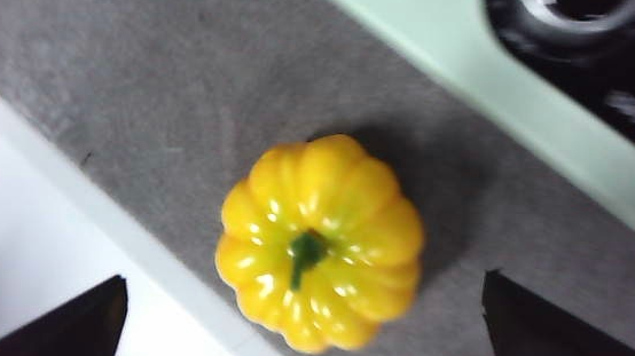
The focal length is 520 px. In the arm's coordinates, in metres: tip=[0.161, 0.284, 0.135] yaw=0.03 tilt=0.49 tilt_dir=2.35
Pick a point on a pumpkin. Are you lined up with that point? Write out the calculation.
Pumpkin: at (319, 242)
Spot straight below the gripper: (366, 248)
Error right in the picture ≈ -0.017 m
Error up in the picture ≈ 0.002 m
Picture right, in the arm's axes = (cos(yaw), sin(yaw)) = (cos(0.03), sin(0.03)) = (1.000, 0.030)
Picture up, in the arm's axes = (-sin(yaw), cos(yaw)) = (-0.030, 1.000)
Move = error right · picture right + error up · picture up = -0.017 · (1.000, 0.030) + 0.002 · (-0.030, 1.000) = (-0.017, 0.001) m
New position = tip + move = (0.161, 0.284) + (-0.017, 0.001) = (0.144, 0.285) m
Distance to move = √((-0.017)² + 0.001²) = 0.017 m
Lined up (within 0.02 m)? 0.017 < 0.02, so yes
